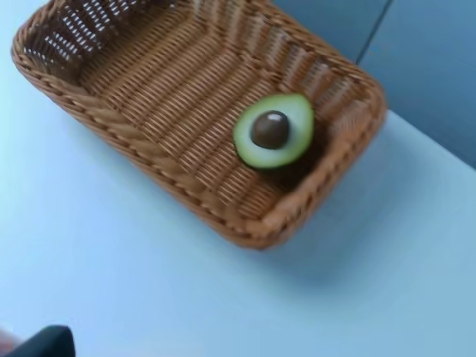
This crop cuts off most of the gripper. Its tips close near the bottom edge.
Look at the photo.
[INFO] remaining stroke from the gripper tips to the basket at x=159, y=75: 421 mm.
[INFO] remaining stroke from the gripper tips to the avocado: 338 mm.
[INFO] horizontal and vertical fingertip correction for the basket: 99 mm left, 2 mm up.
